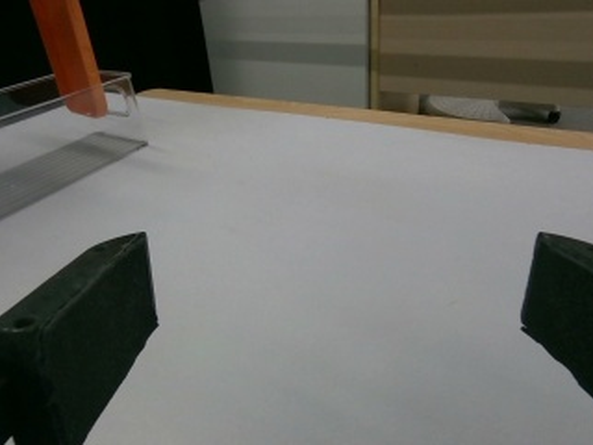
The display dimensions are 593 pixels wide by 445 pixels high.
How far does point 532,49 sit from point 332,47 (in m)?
0.653

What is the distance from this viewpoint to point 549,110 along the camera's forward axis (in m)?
1.892

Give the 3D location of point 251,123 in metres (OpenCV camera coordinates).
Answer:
(-0.052, -0.113, 0.459)

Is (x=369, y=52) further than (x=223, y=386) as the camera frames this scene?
Yes

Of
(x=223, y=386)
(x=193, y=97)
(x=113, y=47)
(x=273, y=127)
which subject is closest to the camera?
(x=223, y=386)

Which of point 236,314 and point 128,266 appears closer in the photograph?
point 128,266

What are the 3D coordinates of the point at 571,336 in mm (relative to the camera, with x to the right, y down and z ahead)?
(56, 23, 80)

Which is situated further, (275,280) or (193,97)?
(193,97)

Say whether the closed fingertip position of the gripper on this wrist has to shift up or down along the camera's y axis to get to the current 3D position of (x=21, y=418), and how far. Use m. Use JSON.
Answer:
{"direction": "down", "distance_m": 0.021}

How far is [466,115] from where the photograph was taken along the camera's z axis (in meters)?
1.775

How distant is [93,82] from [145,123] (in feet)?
0.391

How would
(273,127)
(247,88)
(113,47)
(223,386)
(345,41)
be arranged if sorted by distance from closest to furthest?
(223,386)
(273,127)
(113,47)
(345,41)
(247,88)

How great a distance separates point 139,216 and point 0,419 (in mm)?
271

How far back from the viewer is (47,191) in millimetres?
363

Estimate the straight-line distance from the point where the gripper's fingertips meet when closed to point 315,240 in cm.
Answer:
15.5

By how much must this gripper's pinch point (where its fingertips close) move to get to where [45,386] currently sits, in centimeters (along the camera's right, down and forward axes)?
(-4.7, 1.5, -5.4)

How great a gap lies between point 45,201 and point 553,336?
1.252 feet

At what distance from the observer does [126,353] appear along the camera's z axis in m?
0.080

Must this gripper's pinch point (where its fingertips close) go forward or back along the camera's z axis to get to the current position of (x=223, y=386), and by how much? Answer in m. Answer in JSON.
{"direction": "forward", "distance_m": 0.071}

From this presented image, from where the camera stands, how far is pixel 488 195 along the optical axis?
29.2 centimetres

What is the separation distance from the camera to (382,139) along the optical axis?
0.390 metres

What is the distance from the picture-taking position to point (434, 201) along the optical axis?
0.959 ft

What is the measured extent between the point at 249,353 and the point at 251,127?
12.13 inches

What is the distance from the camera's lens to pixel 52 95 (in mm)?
415

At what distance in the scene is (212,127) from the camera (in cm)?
46.4

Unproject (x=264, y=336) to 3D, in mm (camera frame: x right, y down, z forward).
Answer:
(-16, 58, 205)

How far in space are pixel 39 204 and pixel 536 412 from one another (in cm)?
37.8
